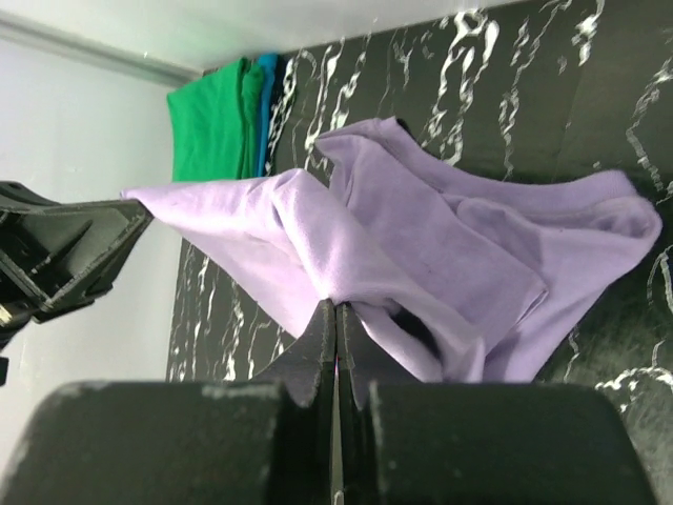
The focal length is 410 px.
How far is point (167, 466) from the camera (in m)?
0.030
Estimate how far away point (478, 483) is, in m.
0.029
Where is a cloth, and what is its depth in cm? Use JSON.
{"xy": [498, 265], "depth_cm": 25.0}
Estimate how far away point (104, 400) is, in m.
0.034
